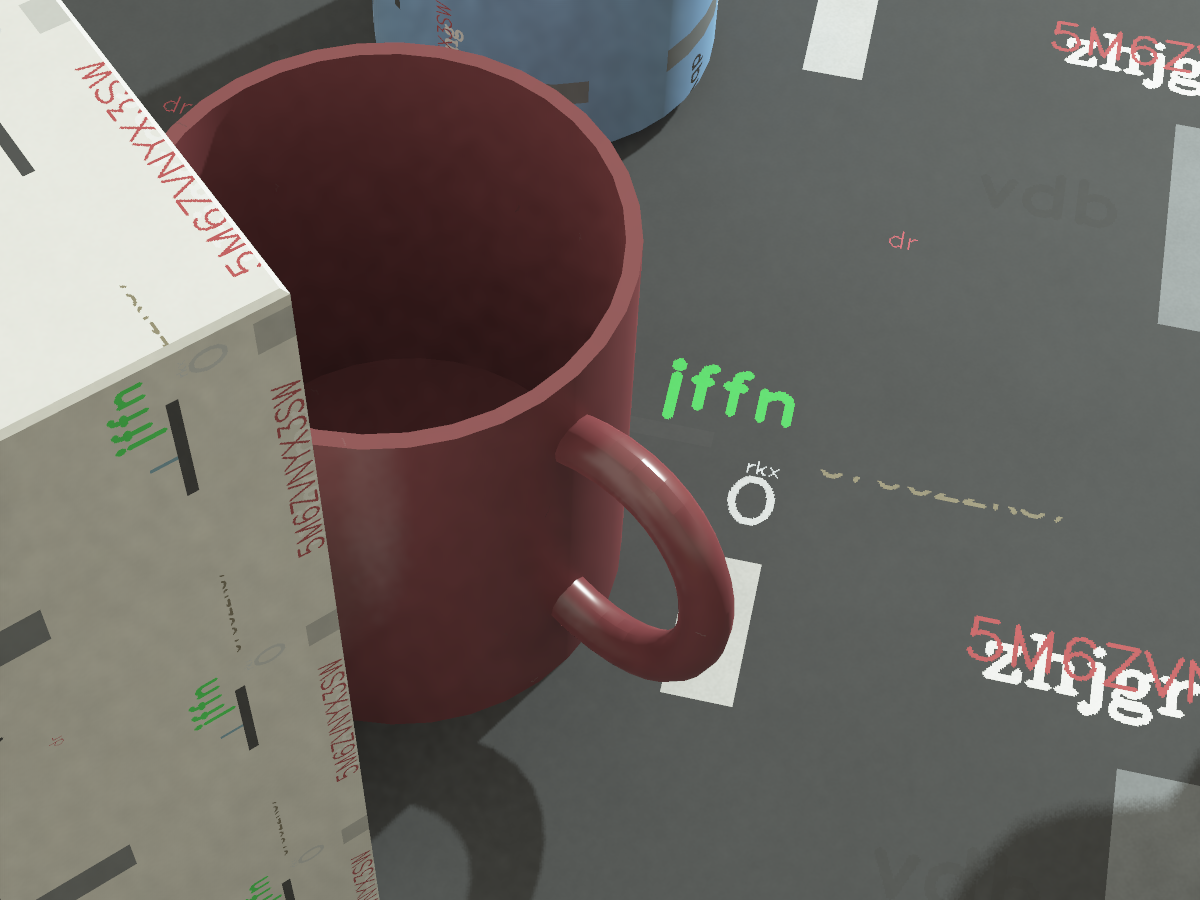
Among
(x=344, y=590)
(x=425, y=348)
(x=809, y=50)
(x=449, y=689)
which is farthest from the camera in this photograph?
(x=809, y=50)

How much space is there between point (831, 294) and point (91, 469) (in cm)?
27.5

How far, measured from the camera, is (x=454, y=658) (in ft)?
1.341

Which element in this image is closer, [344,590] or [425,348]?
[344,590]

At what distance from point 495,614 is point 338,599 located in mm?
31

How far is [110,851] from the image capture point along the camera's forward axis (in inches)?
12.40

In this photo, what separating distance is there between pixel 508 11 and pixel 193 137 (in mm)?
107

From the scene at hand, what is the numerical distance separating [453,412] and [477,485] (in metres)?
0.106

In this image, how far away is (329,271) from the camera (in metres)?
0.443

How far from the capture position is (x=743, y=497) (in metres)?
0.461

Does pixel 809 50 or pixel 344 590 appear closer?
pixel 344 590

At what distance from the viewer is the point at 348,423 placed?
46.3 centimetres

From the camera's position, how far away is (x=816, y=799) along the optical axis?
1.383ft

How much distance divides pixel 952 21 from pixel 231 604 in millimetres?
320

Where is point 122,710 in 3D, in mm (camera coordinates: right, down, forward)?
(-64, 35, 287)

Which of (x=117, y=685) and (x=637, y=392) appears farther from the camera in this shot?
(x=637, y=392)

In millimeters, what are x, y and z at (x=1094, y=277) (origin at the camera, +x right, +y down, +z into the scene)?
(115, -40, 497)

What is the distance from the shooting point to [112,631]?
0.272 m

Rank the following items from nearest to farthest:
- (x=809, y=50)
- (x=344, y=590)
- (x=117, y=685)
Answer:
(x=117, y=685), (x=344, y=590), (x=809, y=50)

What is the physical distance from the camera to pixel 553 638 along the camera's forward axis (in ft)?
1.393

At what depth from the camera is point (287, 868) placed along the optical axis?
0.358m

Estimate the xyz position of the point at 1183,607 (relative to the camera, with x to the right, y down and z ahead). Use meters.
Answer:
(0.123, 0.033, 0.449)

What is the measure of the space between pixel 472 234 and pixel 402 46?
0.166ft
